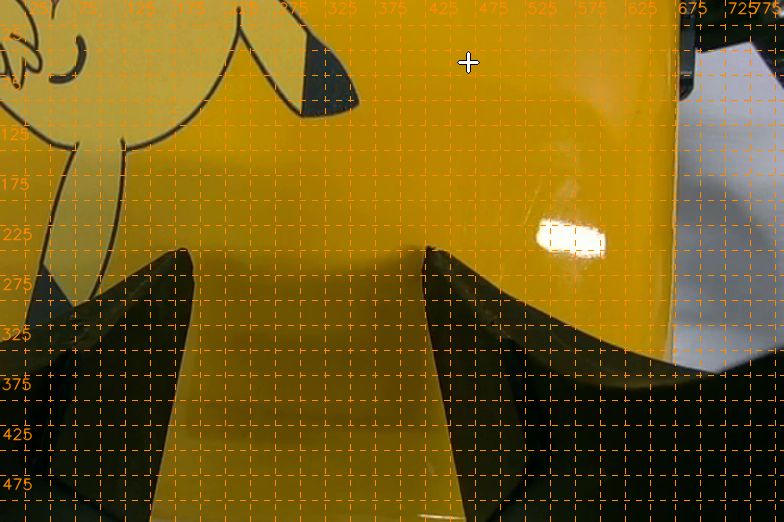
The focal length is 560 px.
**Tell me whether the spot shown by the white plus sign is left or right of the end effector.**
right

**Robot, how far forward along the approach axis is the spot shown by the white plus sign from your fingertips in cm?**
4.7

